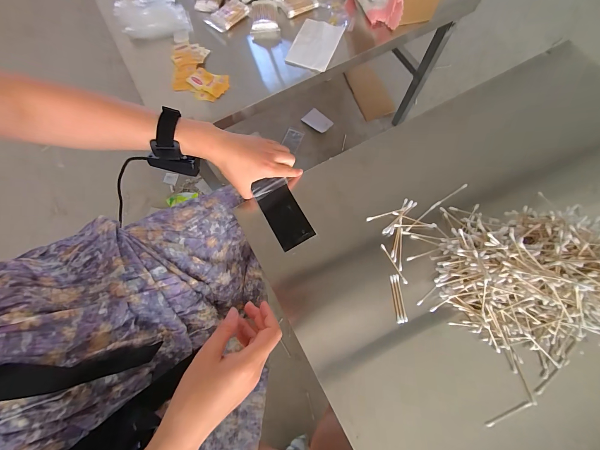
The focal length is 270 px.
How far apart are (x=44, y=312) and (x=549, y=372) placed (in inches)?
26.17

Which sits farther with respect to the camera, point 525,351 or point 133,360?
point 525,351

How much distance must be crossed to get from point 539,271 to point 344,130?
0.83 m

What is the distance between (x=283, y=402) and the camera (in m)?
0.86

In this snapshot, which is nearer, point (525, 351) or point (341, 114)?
point (525, 351)

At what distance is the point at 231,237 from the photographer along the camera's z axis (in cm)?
50.5

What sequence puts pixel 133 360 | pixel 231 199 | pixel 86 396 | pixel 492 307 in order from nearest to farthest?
pixel 86 396 → pixel 133 360 → pixel 492 307 → pixel 231 199

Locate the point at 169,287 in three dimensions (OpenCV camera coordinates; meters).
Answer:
(-0.203, 0.097, 0.420)

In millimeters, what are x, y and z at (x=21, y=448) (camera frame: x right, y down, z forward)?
(-260, 208, 253)

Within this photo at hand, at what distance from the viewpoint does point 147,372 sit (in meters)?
0.39

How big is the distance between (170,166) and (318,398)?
2.548ft

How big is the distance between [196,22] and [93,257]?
0.59 metres

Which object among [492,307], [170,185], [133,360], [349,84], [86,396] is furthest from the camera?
[349,84]

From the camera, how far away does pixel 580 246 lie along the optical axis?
0.37m

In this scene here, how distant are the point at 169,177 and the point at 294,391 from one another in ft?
2.84

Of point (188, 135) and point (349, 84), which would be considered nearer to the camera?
point (188, 135)

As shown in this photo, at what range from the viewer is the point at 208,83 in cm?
55.9

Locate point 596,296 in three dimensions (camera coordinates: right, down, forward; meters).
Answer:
(0.407, 0.099, 0.372)

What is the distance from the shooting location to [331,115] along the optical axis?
1.16 metres

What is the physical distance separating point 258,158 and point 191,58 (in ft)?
1.15

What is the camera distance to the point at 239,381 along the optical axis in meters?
0.25

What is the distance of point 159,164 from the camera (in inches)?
16.26

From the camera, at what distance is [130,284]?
390 millimetres
